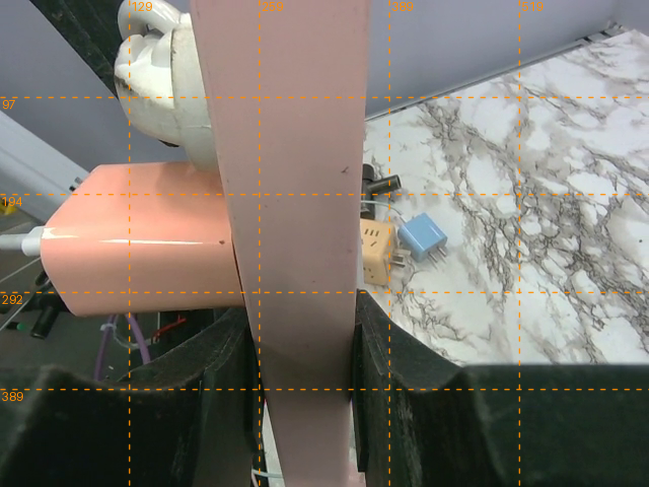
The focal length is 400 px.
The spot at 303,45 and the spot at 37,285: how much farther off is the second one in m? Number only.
0.502

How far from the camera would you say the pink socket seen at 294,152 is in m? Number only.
0.074

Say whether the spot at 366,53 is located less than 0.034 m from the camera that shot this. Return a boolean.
false

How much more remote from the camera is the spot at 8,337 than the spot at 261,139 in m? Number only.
0.485

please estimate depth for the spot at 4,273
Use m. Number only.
0.646

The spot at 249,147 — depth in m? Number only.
0.072

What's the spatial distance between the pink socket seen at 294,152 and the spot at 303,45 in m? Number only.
0.018

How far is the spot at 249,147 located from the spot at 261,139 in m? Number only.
0.003

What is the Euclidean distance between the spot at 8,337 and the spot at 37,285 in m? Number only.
0.080

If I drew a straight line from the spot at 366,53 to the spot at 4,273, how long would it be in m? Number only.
0.794

